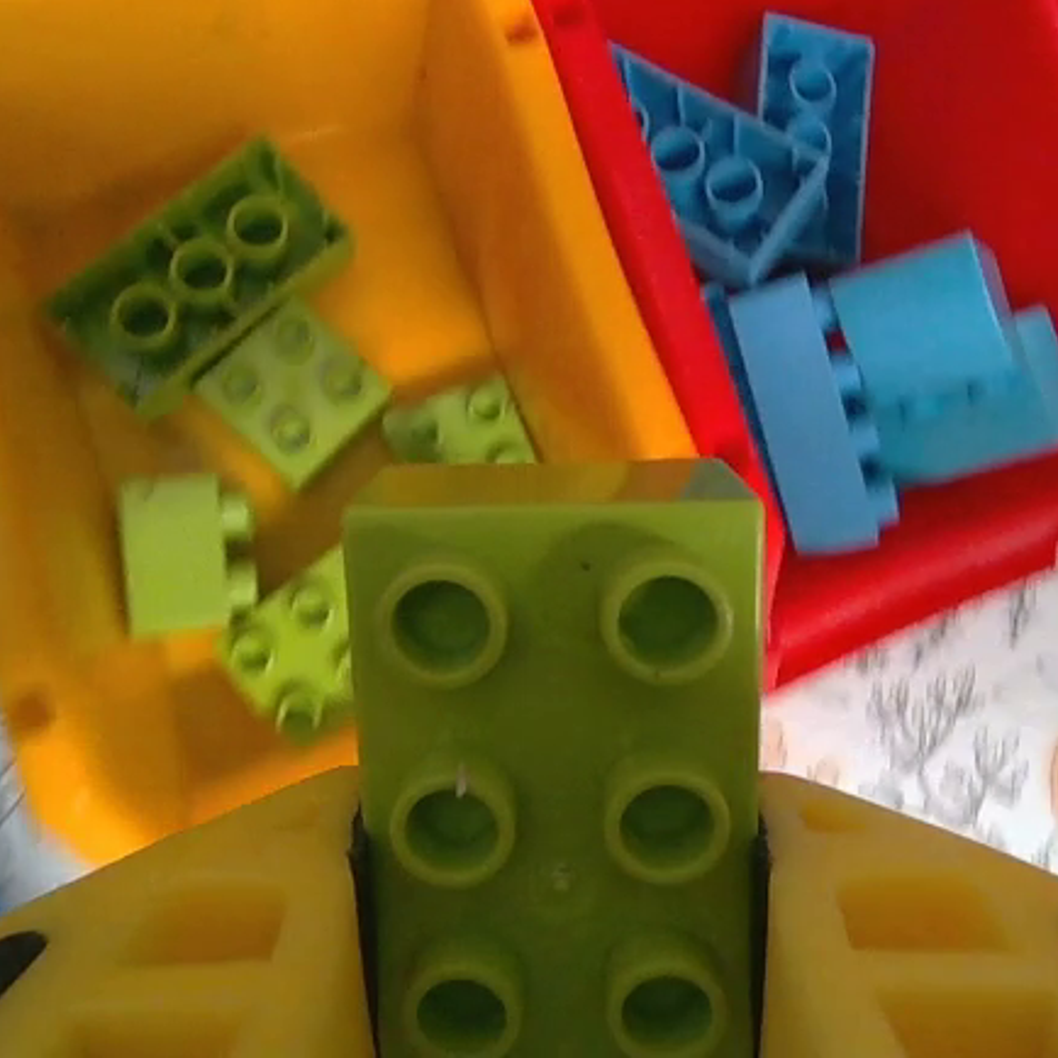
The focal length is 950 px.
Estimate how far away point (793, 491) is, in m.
0.222
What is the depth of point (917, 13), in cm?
23.4
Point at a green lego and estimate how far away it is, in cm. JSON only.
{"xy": [559, 617], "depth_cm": 8.2}
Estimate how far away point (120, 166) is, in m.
0.217
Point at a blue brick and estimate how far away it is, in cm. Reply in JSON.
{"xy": [1025, 413], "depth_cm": 22.4}
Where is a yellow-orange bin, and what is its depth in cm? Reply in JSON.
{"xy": [23, 93], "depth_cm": 18.0}
